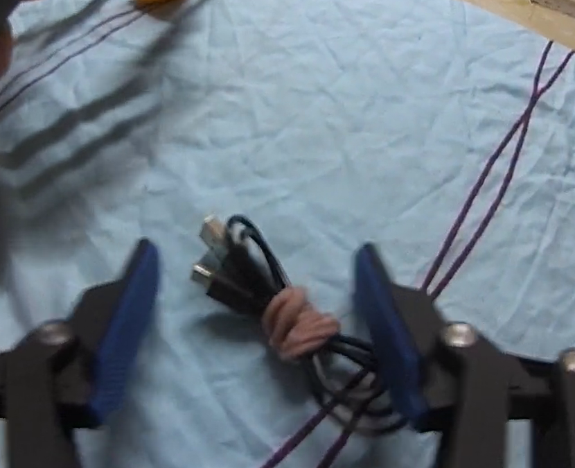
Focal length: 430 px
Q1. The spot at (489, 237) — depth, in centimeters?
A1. roughly 14.2 cm

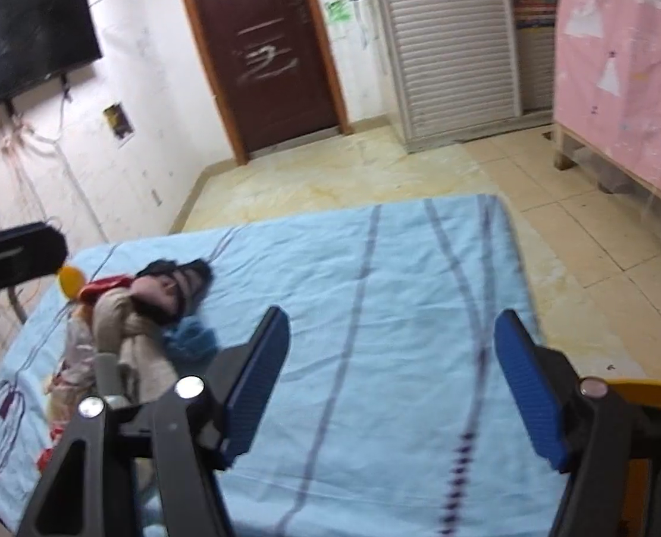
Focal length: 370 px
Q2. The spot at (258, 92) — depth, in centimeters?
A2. roughly 242.9 cm

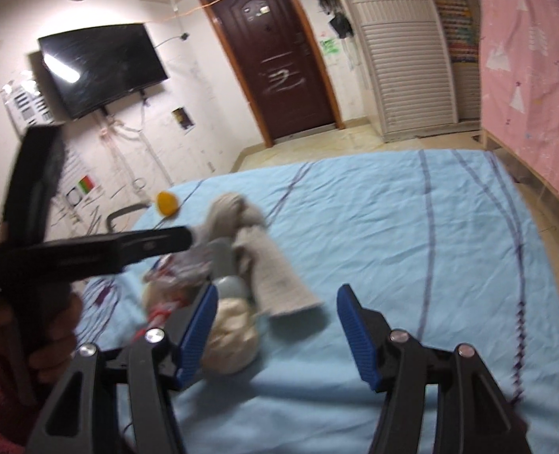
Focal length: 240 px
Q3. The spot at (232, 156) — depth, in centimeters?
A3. roughly 251.3 cm

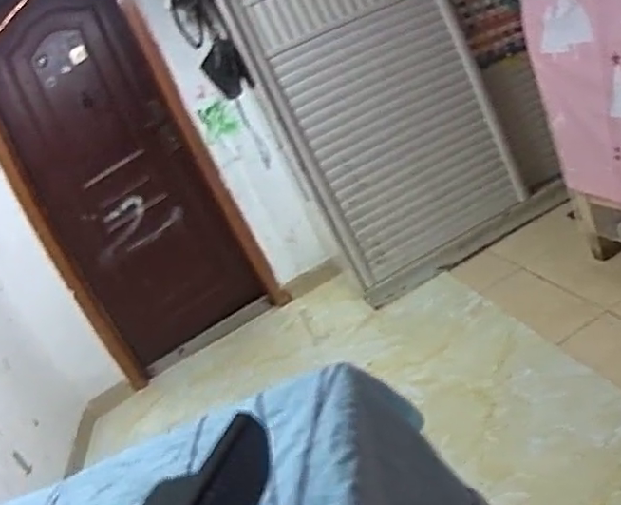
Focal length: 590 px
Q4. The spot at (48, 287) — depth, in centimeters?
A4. roughly 264.4 cm

